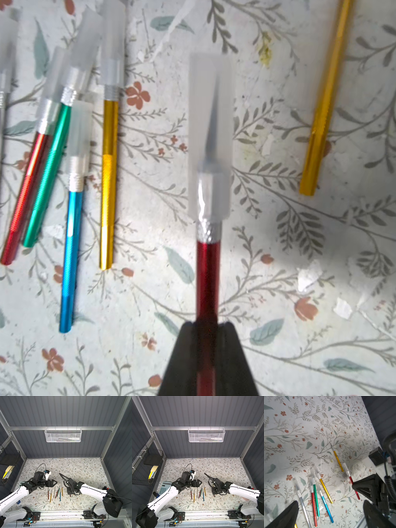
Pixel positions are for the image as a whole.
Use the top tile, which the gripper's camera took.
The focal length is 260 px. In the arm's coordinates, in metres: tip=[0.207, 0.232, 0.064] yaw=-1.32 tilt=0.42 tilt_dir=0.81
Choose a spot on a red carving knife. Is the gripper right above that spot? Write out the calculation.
Red carving knife: pixel (208, 279)
Where the gripper would land: (235, 273)
Gap right in the image ≈ 0.002 m
Gap up in the image ≈ 0.026 m, ignoring height (the point only appears below the landing spot because of the viewpoint)
Image right, in the arm's axes = (cos(yaw), sin(yaw)) = (cos(-1.32), sin(-1.32)) = (0.248, -0.969)
Image up, in the arm's axes = (-sin(yaw), cos(yaw)) = (0.969, 0.248)
Move = gap right * image right + gap up * image up = 0.002 * (0.248, -0.969) + 0.026 * (0.969, 0.248) = (0.026, 0.005) m
New position = tip + move = (0.207, 0.232) + (0.026, 0.005) = (0.233, 0.237) m
Length of the move = sqrt(0.026^2 + 0.005^2) = 0.026 m
Lined up (within 0.02 m)? 0.026 >= 0.02, so no
